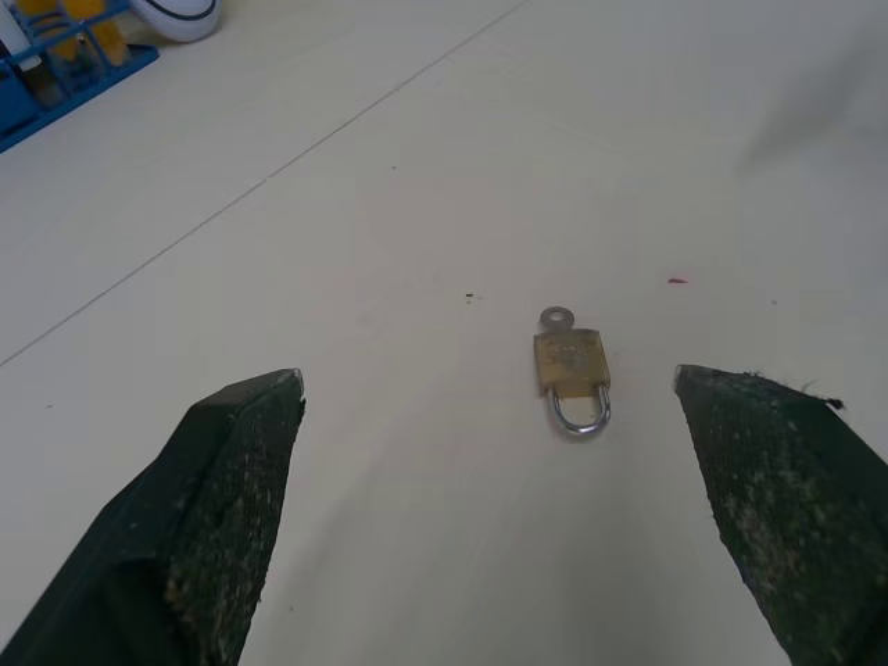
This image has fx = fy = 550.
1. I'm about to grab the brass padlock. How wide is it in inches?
0.9
